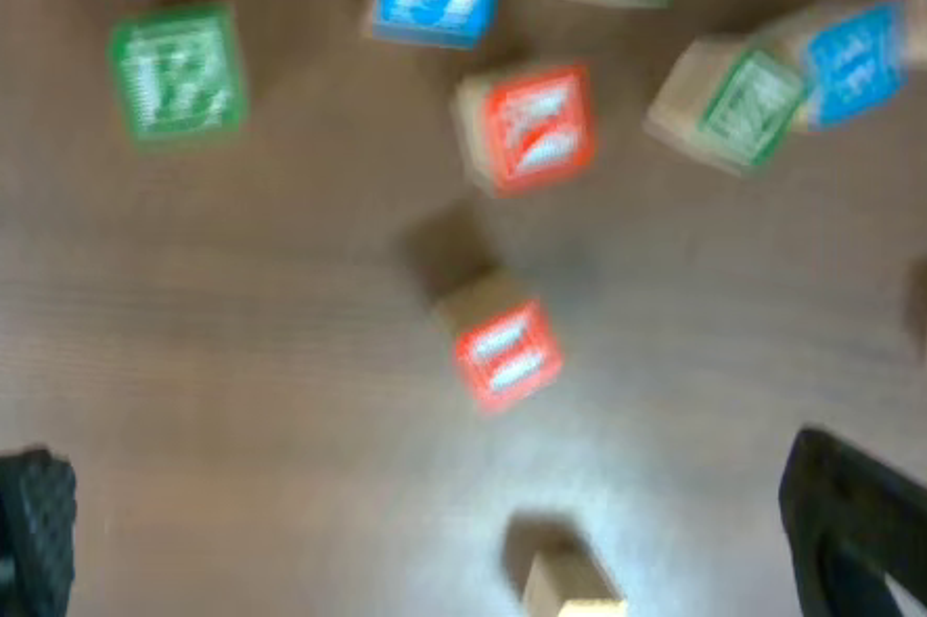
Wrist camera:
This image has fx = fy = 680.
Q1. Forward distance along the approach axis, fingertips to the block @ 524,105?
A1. 126 mm

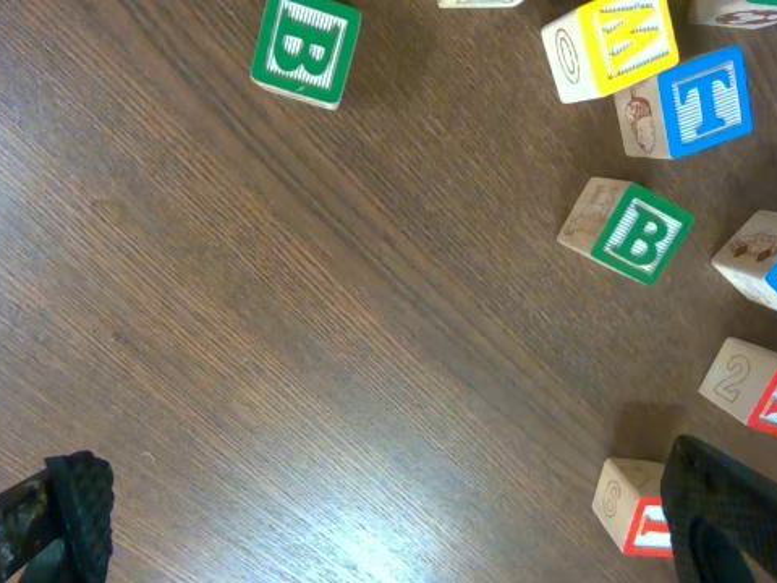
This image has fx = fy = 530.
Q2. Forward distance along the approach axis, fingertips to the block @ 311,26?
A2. 117 mm

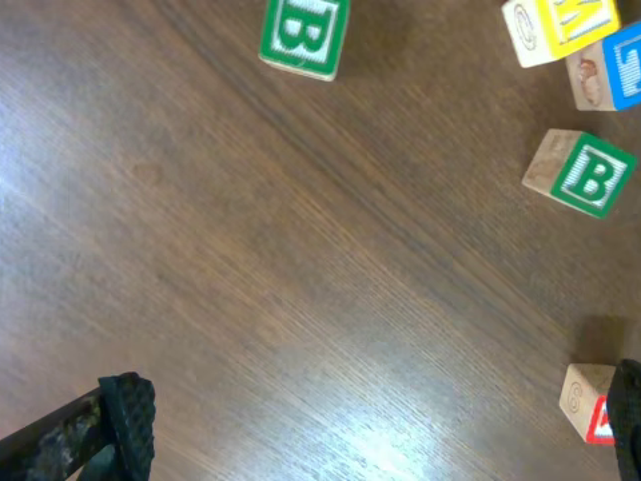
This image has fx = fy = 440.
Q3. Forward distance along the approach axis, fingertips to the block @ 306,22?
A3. 115 mm

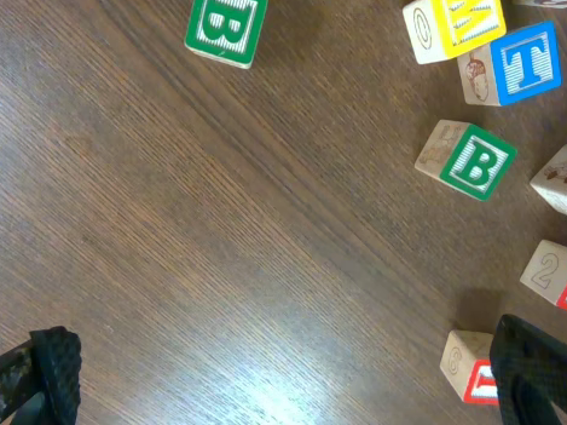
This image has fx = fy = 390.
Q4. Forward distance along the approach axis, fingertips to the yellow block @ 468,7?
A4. 123 mm

